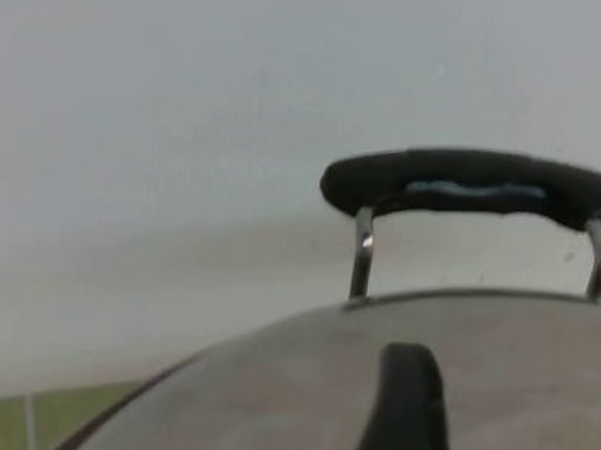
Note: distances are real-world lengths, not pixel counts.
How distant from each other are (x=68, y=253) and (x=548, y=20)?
0.20 metres

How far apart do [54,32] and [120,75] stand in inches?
1.01

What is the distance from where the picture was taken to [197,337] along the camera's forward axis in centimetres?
37.8

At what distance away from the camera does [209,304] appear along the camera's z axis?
1.201 ft

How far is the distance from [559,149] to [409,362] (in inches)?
10.38

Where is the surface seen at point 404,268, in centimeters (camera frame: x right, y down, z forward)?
(4.4, 1.8, 36.7)

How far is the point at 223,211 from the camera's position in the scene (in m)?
0.34

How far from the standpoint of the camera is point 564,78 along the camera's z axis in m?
0.33

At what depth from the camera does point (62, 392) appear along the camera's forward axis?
0.41 meters

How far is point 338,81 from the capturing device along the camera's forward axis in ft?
1.03

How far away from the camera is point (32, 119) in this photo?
30.6 centimetres

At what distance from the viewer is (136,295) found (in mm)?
357

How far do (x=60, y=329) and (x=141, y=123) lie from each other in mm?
104

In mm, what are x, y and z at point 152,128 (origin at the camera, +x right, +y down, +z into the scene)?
(-53, -35, 313)

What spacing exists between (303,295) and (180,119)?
10.1 centimetres

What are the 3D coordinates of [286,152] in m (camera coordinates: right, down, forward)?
(-0.005, -0.027, 0.327)

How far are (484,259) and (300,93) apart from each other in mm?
114

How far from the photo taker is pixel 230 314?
372 mm
